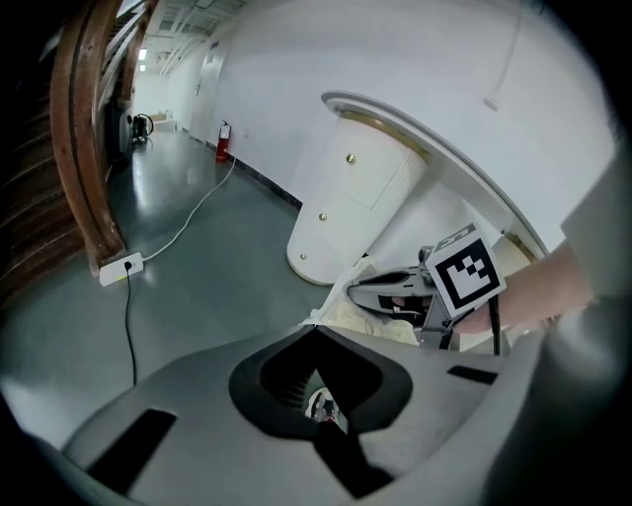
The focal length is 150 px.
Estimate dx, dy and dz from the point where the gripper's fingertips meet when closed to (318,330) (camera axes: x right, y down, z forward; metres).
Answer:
(-0.006, 0.002, -0.011)

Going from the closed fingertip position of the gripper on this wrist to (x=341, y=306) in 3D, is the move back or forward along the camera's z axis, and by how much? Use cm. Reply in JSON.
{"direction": "forward", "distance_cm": 11.4}

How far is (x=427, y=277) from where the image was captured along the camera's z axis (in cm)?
14.2

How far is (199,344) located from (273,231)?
0.728 m

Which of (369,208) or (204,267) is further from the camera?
(204,267)

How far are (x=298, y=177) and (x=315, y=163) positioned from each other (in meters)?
0.190

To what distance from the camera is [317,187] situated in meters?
0.535

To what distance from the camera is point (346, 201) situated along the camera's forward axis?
485mm

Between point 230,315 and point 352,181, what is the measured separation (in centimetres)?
65.1

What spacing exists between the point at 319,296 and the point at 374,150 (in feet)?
2.124

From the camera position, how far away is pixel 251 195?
1170 millimetres

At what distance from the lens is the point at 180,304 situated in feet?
1.440

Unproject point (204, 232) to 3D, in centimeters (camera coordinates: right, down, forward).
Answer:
(-61.8, -11.4, 72.2)

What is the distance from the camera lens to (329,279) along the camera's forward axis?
0.742 meters

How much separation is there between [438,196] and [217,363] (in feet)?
3.314

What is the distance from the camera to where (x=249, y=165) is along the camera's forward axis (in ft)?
4.539

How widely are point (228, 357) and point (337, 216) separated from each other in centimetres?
51.6

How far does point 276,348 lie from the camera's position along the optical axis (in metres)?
0.073

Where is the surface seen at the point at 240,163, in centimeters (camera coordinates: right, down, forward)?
(-85.0, -102.1, 144.6)

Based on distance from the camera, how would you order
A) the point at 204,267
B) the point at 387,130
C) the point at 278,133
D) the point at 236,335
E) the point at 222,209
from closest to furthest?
1. the point at 387,130
2. the point at 236,335
3. the point at 204,267
4. the point at 222,209
5. the point at 278,133

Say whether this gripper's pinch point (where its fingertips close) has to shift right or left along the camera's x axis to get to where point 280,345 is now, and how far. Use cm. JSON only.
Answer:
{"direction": "left", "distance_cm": 2.8}

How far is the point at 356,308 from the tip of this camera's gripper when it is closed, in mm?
130

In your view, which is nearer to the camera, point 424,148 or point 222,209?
point 424,148

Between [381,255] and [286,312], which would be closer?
[286,312]

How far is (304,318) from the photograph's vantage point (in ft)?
2.027

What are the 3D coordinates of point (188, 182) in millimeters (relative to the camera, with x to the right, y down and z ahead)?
(-1096, -611, 984)

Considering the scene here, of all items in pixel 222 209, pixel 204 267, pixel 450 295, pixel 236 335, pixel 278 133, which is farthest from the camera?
pixel 278 133
